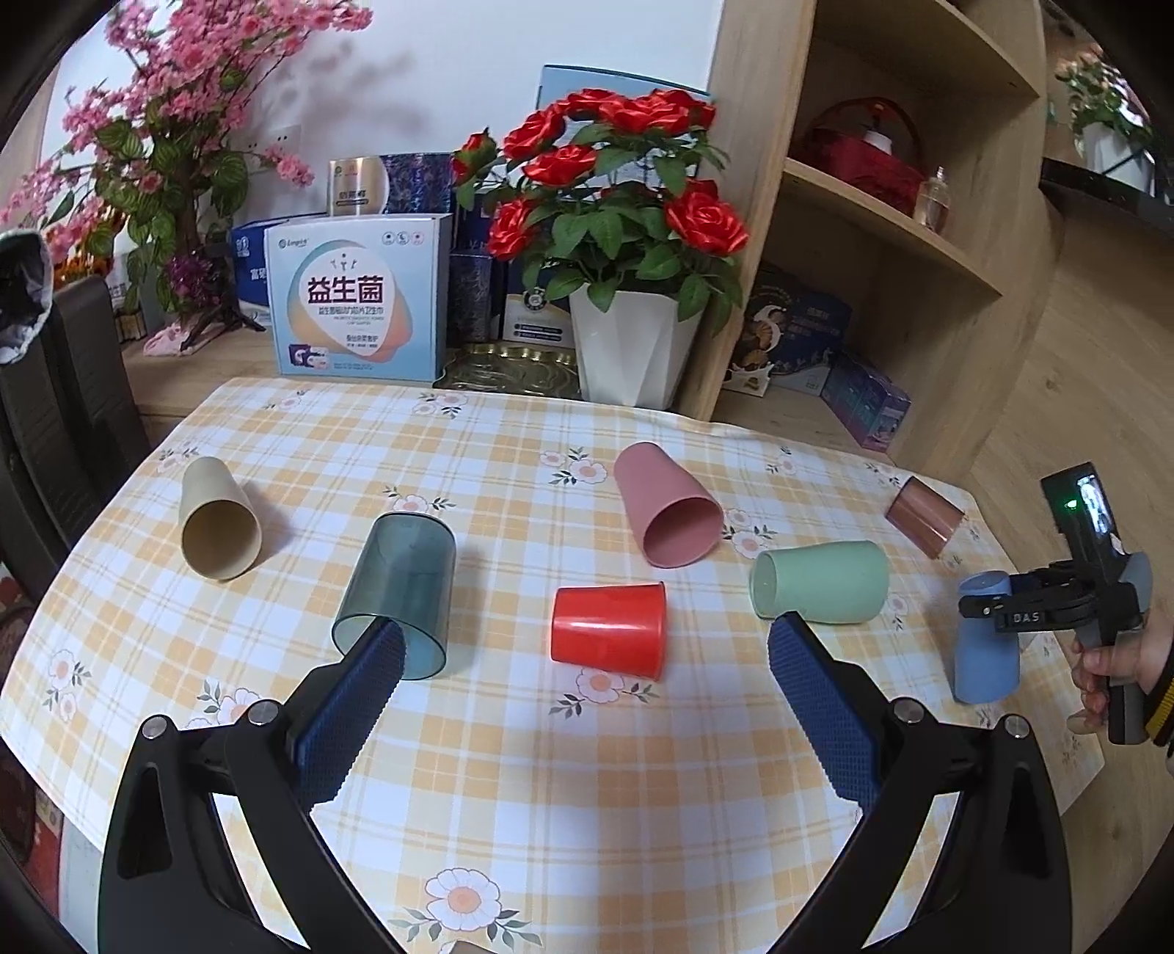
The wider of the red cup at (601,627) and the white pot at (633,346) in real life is the white pot.
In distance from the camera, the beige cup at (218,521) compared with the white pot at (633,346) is closer.
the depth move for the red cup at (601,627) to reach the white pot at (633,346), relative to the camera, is farther
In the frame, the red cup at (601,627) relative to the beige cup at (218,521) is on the right.
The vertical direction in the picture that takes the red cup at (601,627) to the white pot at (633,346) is up.
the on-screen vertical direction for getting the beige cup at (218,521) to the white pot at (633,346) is up
